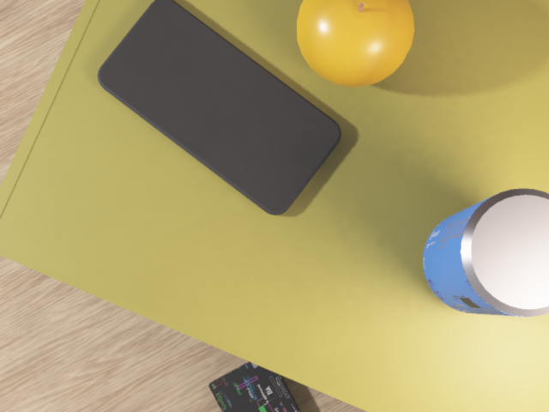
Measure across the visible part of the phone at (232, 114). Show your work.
True size ≈ 15.3 cm
Opposite edges: (126, 34), (312, 175)
Size in pixels = √((312 − 126)² + (175 − 34)²) = 233 px
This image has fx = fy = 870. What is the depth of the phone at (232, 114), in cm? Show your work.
Distance = focal length × true size / size in pixels = 870 × 15.3 / 233 = 57.1 cm
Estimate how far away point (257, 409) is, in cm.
92.5
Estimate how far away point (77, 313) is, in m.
0.96
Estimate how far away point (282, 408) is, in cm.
92.6
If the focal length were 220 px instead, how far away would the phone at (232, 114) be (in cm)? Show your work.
Distance = focal length × true size / size in pixels = 220 × 15.3 / 233 = 14.4 cm
